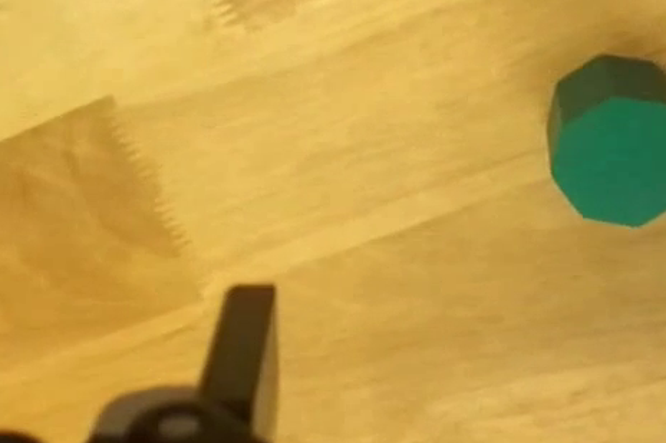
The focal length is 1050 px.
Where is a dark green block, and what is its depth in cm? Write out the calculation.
Pixel: (623, 139)
Opposite edges: (584, 66), (652, 218)
Span in pixels = sqrt((652 - 584)**2 + (218 - 66)**2) = 167 px
Actual span ~ 4.9 cm
Distance from the camera = focal length * actual span / span in pixels = 1050 * 4.9 / 167 = 30.8 cm
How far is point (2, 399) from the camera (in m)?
0.40
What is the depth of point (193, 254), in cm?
36.2
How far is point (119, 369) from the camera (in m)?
0.39
